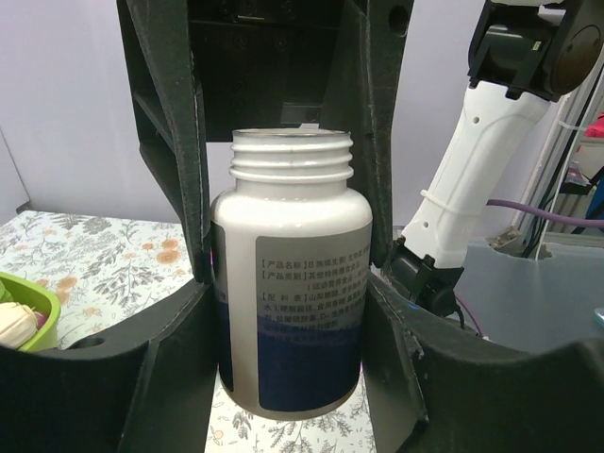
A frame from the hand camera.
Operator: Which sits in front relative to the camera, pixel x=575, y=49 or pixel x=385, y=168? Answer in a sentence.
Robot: It looks like pixel x=385, y=168 is nearer.
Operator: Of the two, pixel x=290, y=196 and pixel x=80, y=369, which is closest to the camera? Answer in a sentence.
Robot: Pixel x=80, y=369 sits closer.
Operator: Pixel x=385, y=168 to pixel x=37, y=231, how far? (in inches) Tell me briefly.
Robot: Roughly 31 in in a straight line.
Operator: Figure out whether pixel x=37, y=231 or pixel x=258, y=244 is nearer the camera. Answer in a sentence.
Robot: Pixel x=258, y=244 is nearer.
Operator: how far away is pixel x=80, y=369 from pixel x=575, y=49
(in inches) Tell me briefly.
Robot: approx 16 in
